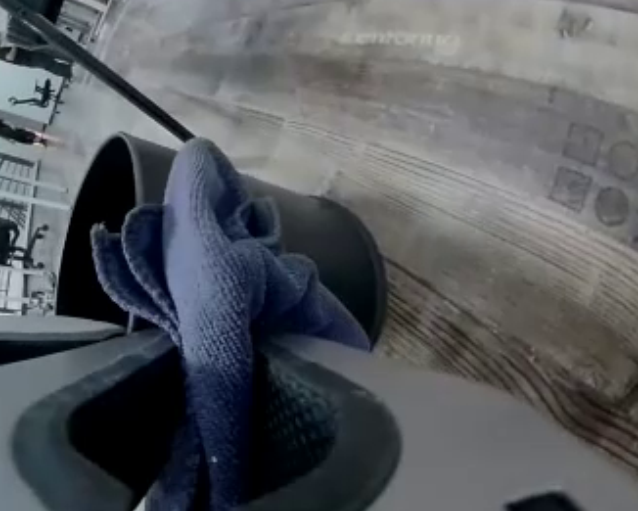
The point at (419, 75) and the crumpled dark blue cloth at (206, 255) sit about 33.0 cm from each other.
Ranking the crumpled dark blue cloth at (206, 255) and the point at (253, 153) by depth, the farther comes out as the point at (253, 153).
The estimated depth of the point at (419, 75) from the camera is 30.0 cm.
The point at (464, 104) sits 27.6 cm from the camera.
The point at (417, 112) and the point at (171, 94) differ in depth, and the closer of them is the point at (417, 112).
From the lens, the point at (323, 106) is about 37.2 cm away.
From the point at (271, 355) to the point at (323, 106) it is 36.2 cm.
